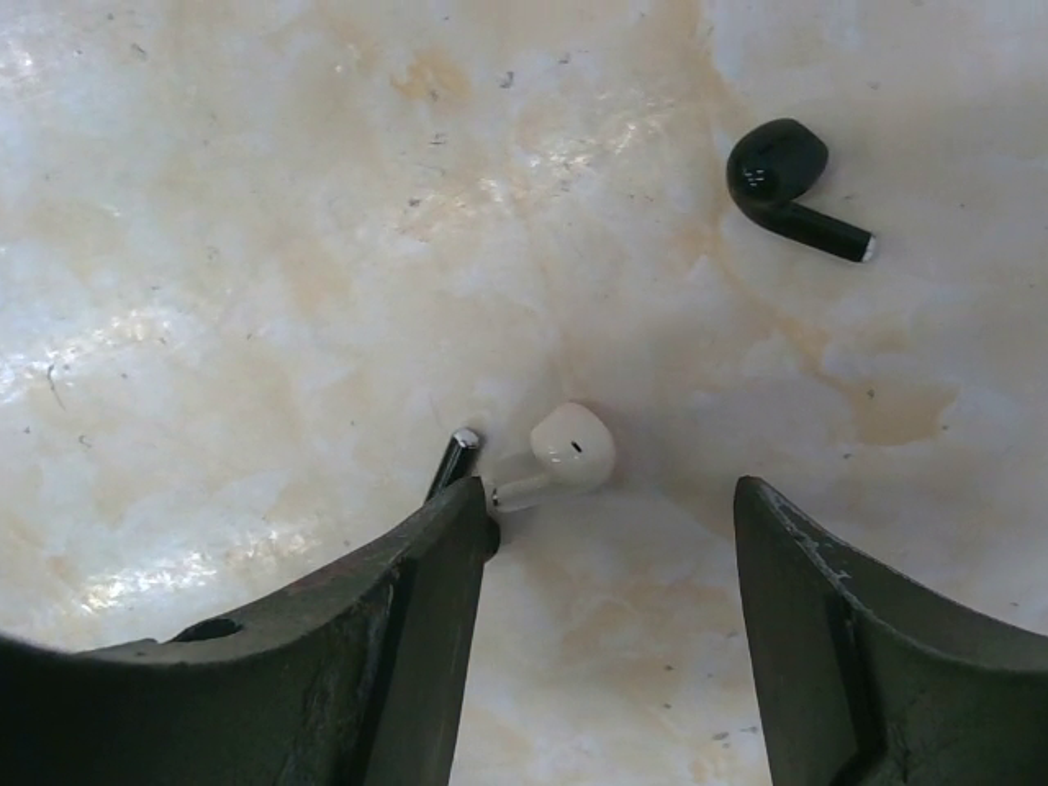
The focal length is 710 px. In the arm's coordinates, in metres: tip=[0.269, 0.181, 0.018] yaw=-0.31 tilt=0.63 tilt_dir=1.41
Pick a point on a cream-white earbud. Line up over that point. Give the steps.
Cream-white earbud: at (573, 442)
Going straight down, the gripper lands at: (614, 484)
Gap right in the image ~ -0.008 m
Gap up in the image ~ 0.011 m
Image right, in the arm's axes = (cos(yaw), sin(yaw)) = (cos(-0.31), sin(-0.31)) = (0.952, -0.305)
Image up, in the arm's axes = (-sin(yaw), cos(yaw)) = (0.305, 0.952)
Move = gap right * image right + gap up * image up = -0.008 * (0.952, -0.305) + 0.011 * (0.305, 0.952) = (-0.004, 0.013) m
Target = tip + move = (0.269, 0.181) + (-0.004, 0.013) = (0.265, 0.194) m
Length of the move = sqrt((-0.004)**2 + 0.013**2) = 0.014 m
Lined up already (within 0.02 m)? 0.014 < 0.02, so yes
